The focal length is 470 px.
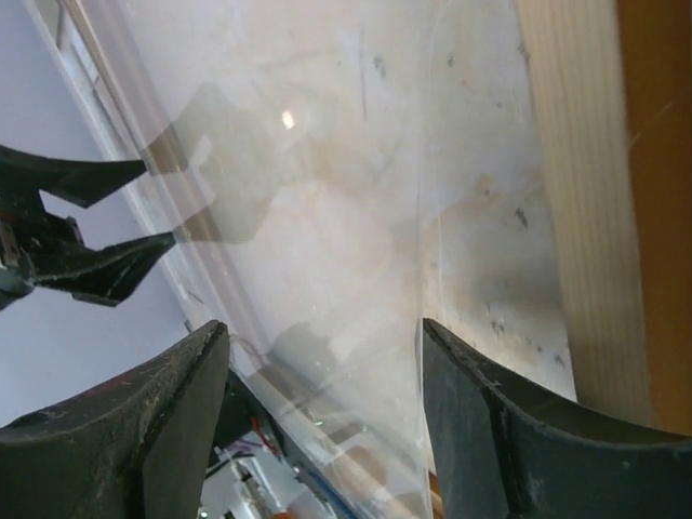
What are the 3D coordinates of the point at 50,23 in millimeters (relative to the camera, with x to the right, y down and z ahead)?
(-344, -275, 531)

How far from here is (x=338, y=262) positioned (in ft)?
0.69

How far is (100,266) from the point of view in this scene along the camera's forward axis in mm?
359

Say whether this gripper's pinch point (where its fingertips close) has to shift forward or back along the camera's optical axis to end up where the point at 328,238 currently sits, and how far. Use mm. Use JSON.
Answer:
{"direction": "forward", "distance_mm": 59}

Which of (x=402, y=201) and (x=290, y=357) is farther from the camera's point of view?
(x=290, y=357)

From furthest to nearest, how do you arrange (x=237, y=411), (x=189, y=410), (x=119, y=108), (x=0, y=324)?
(x=0, y=324) > (x=237, y=411) > (x=119, y=108) > (x=189, y=410)

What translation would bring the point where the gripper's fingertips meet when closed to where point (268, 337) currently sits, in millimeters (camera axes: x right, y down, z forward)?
(-58, 44, 244)

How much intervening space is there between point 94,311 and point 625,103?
0.89 m

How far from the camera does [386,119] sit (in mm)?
138

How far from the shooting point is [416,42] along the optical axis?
116mm

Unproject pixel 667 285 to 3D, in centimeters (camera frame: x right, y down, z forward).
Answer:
(5.5, 0.5, 8.1)

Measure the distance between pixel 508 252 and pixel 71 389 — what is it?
88.8cm

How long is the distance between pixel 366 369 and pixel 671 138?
0.19m

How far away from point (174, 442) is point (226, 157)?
0.20m

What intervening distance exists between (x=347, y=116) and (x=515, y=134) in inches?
2.50

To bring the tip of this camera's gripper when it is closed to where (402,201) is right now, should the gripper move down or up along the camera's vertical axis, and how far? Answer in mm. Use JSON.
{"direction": "up", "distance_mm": 40}

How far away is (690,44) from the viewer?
0.235ft

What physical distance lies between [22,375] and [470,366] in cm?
88.4

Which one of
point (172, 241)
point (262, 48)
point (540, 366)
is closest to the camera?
point (540, 366)

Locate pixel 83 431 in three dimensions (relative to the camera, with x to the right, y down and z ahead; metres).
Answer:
(-0.037, 0.024, 0.063)

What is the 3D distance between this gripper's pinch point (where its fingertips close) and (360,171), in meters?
0.06

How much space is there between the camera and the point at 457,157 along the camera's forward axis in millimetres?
123

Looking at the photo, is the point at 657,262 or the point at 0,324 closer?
the point at 657,262

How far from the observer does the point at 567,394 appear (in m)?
0.13

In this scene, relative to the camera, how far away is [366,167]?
0.16 metres

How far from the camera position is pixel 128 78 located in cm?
35.9

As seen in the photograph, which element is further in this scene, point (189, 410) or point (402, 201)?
point (402, 201)
